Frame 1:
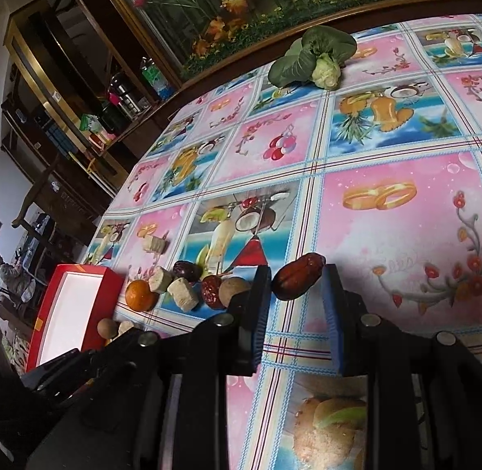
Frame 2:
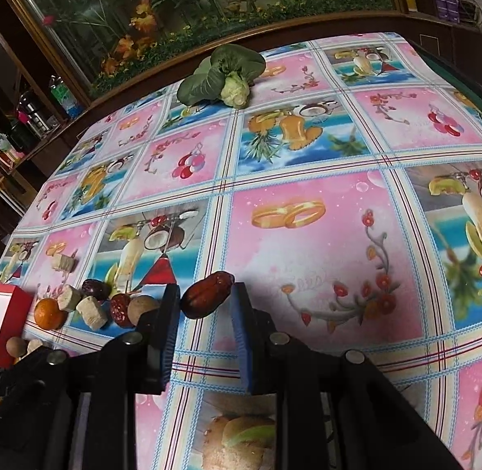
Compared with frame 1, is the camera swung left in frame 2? No.
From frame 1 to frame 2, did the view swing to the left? No.
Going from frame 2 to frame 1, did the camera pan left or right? Left.
